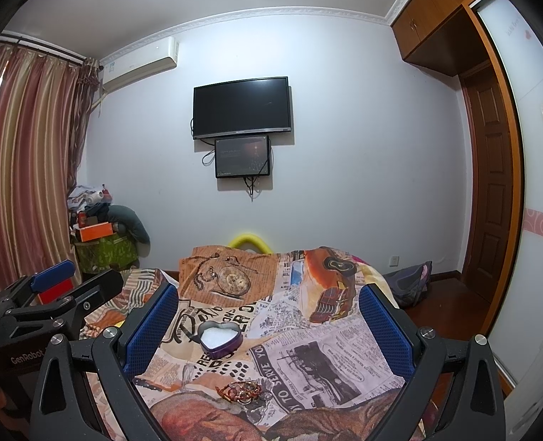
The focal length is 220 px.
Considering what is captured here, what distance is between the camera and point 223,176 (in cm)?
153.1

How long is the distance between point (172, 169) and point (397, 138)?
5.946 feet

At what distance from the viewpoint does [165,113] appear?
5.021 feet

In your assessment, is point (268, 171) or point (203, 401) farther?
point (268, 171)

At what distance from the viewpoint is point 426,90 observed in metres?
1.332

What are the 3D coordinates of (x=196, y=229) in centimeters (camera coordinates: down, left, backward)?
(7.2, 59.4, -168.4)

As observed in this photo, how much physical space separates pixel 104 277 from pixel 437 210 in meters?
2.109

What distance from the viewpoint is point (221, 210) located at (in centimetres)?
164.5

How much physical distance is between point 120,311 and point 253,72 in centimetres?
180.5

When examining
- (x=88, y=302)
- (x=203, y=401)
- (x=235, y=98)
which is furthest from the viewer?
(x=235, y=98)

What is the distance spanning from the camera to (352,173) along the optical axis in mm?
1529

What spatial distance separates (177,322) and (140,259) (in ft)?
5.311

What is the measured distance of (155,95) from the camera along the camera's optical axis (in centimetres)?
150.3

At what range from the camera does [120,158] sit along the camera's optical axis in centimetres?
161.8

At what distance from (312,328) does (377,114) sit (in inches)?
63.81

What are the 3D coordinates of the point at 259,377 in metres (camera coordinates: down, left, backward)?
(0.267, 0.020, -0.304)

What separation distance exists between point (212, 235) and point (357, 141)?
1328 mm

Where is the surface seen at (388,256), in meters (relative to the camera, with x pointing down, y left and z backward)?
(0.296, -0.977, -1.627)

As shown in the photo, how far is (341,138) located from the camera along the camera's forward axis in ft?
4.887

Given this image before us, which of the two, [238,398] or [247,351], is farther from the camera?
[247,351]

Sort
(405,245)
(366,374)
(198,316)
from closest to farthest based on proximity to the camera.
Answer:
1. (366,374)
2. (198,316)
3. (405,245)

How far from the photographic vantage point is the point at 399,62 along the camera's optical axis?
130.7 centimetres

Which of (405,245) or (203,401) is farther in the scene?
(405,245)
